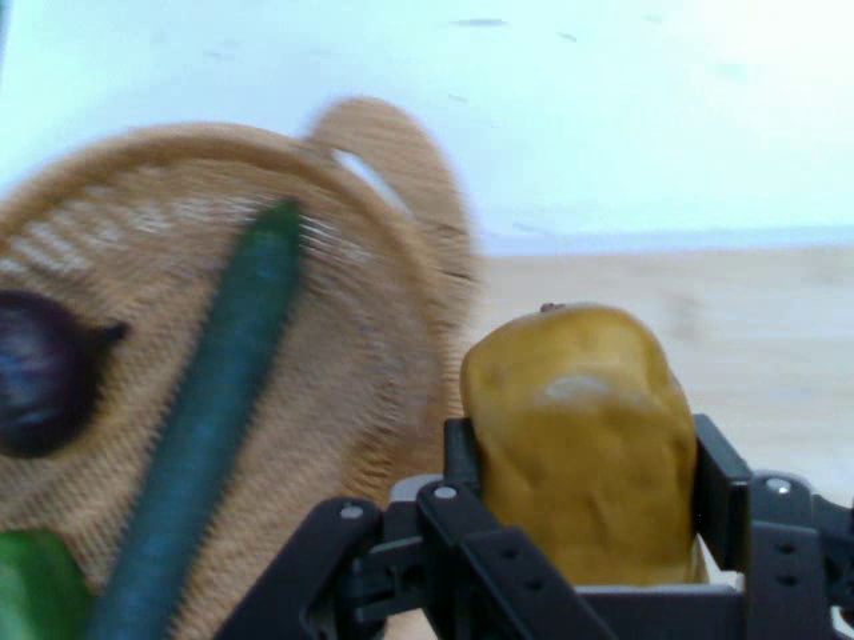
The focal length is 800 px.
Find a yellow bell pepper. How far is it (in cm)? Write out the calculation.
Location: (577, 406)
Endpoints: (482, 455), (694, 438)
Size in pixels = √((694 - 482)² + (455 - 438)²) = 213 px
True size ≈ 4.2 cm
Distance from the camera = focal length · true size / size in pixels = 800 · 4.2 / 213 = 15.8 cm
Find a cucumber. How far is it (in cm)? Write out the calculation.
Location: (227, 372)
Endpoints: (170, 411), (242, 439)
Size in pixels = √((242 - 170)² + (439 - 411)²) = 77 px
True size ≈ 3.4 cm
Distance from the camera = focal length · true size / size in pixels = 800 · 3.4 / 77 = 35.3 cm
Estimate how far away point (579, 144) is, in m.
0.421
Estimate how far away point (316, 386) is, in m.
0.400
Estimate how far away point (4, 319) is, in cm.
35.0
